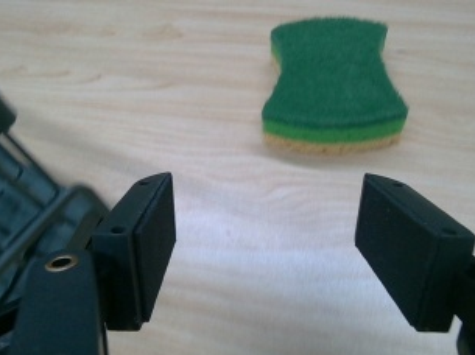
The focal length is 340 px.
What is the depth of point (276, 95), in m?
0.192
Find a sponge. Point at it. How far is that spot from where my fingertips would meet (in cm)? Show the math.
Where the fingertips would meet: pixel (266, 206), depth ≈ 11.2 cm
Sponge: pixel (335, 111), depth ≈ 17.8 cm
Forward = object depth - fingertip depth = 17.8 - 11.2 = 6.6 cm
Right of the fingertips ≈ 4.2 cm
Down from the fingertips ≈ -4.6 cm
Total distance = √(forward² + right² + down²) = √(6.6² + 4.2² + (-4.6)²) = 9.1 cm
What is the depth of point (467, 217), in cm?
16.5
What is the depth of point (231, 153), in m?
0.207
